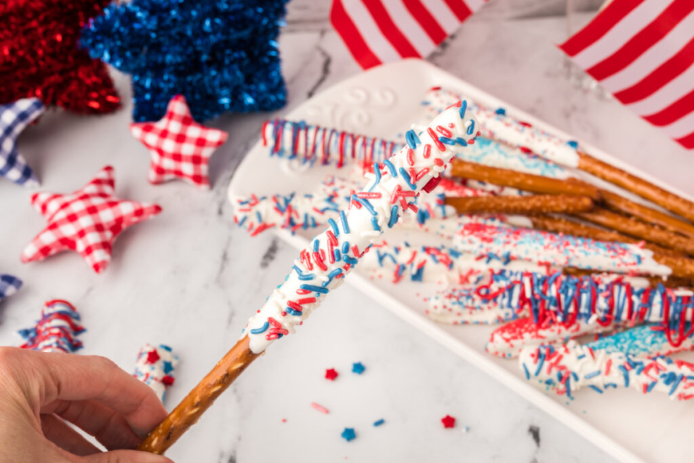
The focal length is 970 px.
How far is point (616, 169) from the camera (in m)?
0.51
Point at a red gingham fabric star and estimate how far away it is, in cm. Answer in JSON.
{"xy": [85, 222], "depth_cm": 49.9}
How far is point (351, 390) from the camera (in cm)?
46.0
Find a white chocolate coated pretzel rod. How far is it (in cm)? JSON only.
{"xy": [330, 259], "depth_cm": 34.7}
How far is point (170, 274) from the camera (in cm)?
51.1
